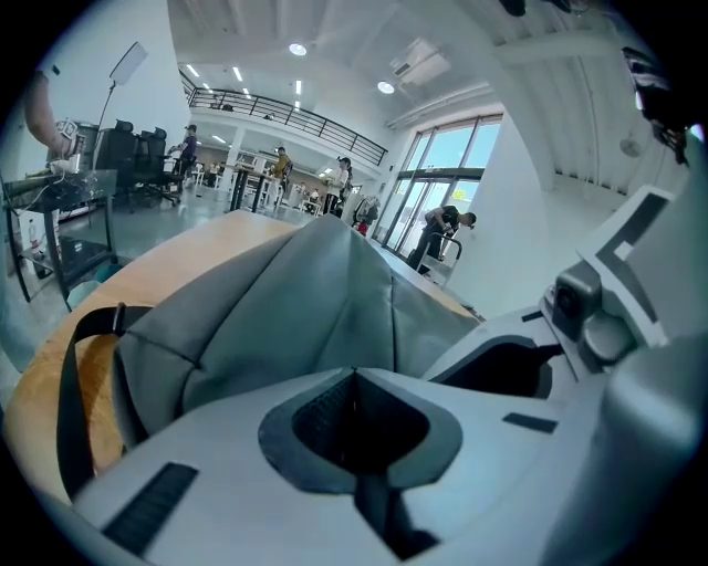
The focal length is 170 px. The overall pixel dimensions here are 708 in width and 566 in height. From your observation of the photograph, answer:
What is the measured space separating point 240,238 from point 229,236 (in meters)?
0.032

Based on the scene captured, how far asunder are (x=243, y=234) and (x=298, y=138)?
6.472 meters

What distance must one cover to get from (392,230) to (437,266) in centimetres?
341.8

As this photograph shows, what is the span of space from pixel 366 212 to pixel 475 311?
4647 millimetres

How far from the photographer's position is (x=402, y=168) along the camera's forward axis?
16.011ft

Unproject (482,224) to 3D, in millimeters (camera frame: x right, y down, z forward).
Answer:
(2265, -1041, 2381)

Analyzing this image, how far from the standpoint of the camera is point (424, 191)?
13.253ft

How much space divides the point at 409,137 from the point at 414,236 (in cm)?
361.0

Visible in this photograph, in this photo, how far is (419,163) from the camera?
4.220 meters

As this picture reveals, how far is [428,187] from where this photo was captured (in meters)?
3.936

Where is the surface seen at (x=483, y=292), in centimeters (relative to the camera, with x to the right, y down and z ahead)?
(212.7, 12.6, 229.6)

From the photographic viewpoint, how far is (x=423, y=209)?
4.069m

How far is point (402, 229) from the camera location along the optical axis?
4.697 metres

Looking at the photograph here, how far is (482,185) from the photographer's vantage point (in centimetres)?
236.2

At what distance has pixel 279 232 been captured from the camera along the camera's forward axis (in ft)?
1.893

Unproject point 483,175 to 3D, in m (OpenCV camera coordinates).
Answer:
(2.477, -2.070, 2.323)

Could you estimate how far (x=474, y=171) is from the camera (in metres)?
2.693
